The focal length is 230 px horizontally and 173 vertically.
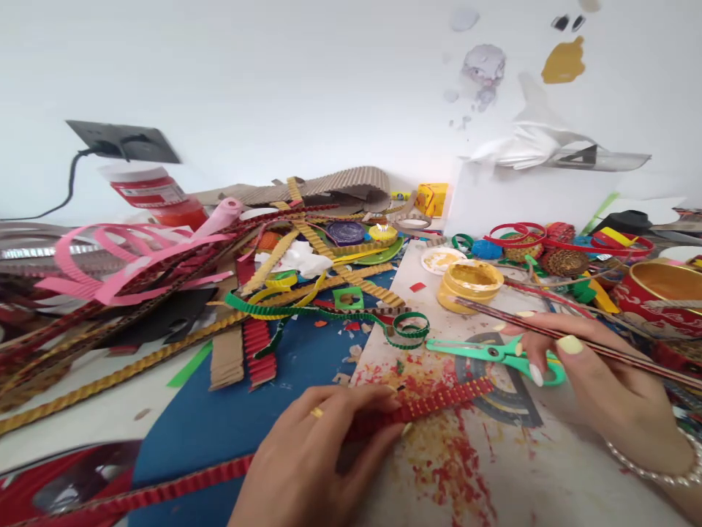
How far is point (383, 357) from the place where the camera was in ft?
0.697

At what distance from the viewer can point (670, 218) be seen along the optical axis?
0.305 m

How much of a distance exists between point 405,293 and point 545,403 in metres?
0.182

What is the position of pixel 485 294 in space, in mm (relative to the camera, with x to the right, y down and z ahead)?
(144, 46, 224)

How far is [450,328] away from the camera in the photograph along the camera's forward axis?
0.743ft

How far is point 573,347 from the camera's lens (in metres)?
0.101

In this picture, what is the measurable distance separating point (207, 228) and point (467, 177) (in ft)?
1.150

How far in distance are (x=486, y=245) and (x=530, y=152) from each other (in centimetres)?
15.8

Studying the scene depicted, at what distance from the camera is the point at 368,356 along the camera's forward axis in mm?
216

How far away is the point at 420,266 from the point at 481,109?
1.355 feet

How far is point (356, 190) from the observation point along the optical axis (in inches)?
21.44

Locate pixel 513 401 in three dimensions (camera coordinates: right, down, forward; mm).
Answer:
(129, 149, 162)

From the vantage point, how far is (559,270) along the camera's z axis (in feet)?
0.804

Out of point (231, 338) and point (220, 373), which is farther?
point (231, 338)

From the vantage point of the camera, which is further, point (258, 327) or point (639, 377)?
point (258, 327)

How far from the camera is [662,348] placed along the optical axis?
0.145m

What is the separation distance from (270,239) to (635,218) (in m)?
0.544

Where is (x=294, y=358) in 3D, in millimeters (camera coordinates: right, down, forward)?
(-47, 115, 236)

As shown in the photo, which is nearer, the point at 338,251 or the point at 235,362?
the point at 235,362

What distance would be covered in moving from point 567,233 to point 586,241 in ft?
0.178

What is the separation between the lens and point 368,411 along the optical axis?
0.554 feet
